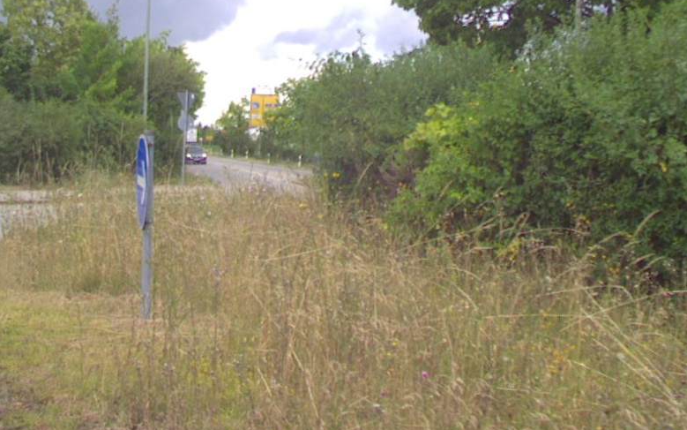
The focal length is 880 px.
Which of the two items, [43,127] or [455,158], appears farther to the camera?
[43,127]

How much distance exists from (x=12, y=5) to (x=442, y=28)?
26.6m

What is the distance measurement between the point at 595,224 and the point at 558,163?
48 centimetres

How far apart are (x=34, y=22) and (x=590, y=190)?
32694 mm

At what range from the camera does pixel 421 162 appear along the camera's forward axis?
23.9ft

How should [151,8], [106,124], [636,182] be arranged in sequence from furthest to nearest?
[151,8]
[106,124]
[636,182]

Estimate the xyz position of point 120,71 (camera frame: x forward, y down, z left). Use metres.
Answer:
(32.49, -5.27, 8.52)

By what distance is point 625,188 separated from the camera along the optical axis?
5895mm

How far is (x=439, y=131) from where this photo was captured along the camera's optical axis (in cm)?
705

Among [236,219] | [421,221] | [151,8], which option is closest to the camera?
[421,221]

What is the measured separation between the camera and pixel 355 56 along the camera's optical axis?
9330 mm

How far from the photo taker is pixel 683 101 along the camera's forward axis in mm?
5205

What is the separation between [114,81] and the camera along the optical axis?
31.7 metres

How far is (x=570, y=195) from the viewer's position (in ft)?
19.2

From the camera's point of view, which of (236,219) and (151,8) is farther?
(151,8)

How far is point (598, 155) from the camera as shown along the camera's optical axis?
5735 millimetres

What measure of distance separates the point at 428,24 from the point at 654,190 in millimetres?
10496

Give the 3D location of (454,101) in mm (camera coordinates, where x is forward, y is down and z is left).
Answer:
(8755, -1099, -1083)

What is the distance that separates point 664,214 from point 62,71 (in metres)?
32.3

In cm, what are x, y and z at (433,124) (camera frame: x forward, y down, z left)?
(733, -73, -73)

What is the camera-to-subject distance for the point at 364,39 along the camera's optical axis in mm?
8161

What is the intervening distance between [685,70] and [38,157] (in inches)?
928
